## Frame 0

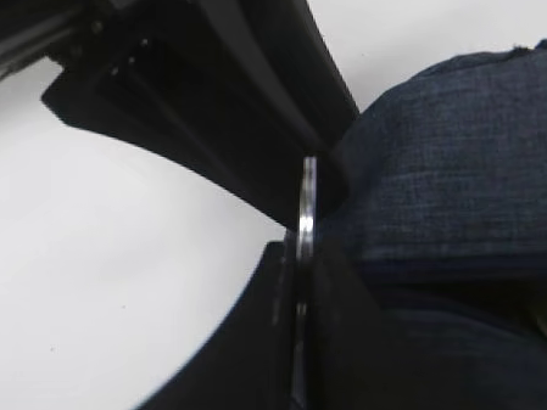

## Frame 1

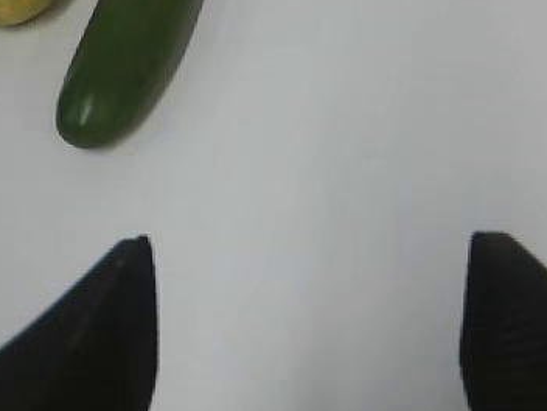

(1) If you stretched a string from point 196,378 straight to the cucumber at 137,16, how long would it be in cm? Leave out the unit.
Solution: 19.2
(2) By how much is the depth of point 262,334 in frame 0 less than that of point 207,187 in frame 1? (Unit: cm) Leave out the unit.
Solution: 31.6
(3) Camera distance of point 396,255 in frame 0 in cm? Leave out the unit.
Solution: 16.3
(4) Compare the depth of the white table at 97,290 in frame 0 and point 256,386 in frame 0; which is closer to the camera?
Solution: point 256,386 in frame 0
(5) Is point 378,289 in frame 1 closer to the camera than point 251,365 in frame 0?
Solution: Nope.
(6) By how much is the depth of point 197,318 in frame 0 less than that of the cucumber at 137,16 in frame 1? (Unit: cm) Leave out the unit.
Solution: 7.2
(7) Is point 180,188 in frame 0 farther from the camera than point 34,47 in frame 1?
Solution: Nope.
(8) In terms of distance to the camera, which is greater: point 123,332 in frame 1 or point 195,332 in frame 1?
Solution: point 195,332 in frame 1
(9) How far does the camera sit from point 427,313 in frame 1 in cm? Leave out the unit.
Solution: 36.4
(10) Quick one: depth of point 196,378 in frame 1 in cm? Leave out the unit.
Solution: 35.5
